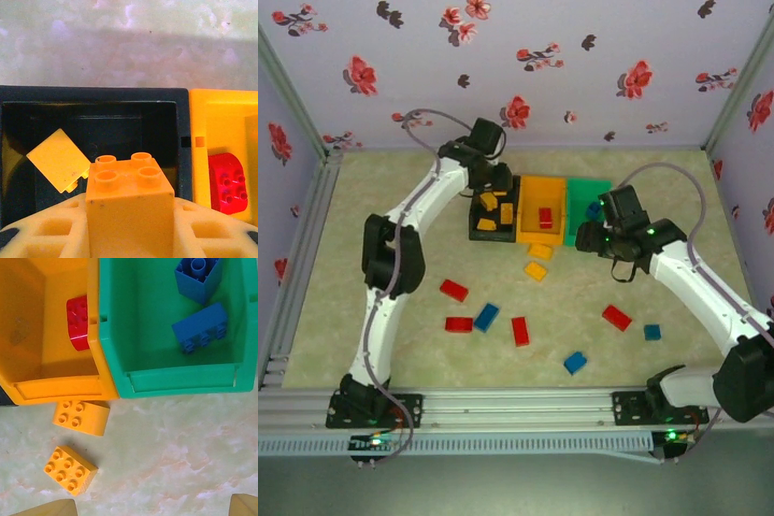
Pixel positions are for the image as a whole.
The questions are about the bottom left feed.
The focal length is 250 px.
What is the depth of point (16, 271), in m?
0.26
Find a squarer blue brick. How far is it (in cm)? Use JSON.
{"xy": [199, 275], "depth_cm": 22.5}
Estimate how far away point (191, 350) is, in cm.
25.0
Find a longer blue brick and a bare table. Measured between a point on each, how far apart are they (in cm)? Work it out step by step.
Longer blue brick: at (201, 327), depth: about 22.3 cm
Bare table: at (229, 437), depth: about 24.1 cm
Gap across the image: about 10.5 cm
Depth gap = 24.1 - 22.3 = 1.8 cm
Distance = sqrt(gap across the image^2 + depth gap^2) = sqrt(10.5^2 + 1.8^2) = 10.7 cm
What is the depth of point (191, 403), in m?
0.25
